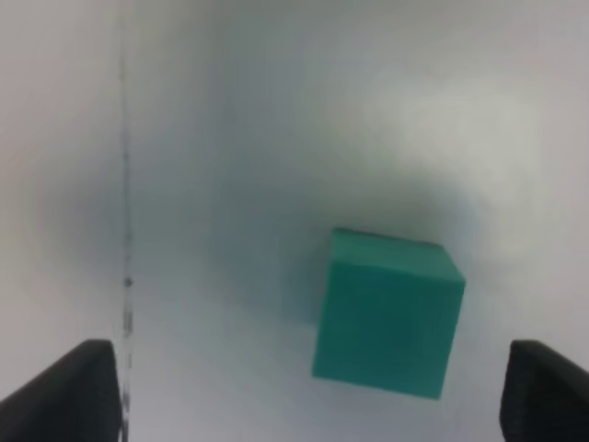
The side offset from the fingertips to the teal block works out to 2.6 cm right.
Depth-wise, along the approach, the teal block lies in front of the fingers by 4.8 cm.
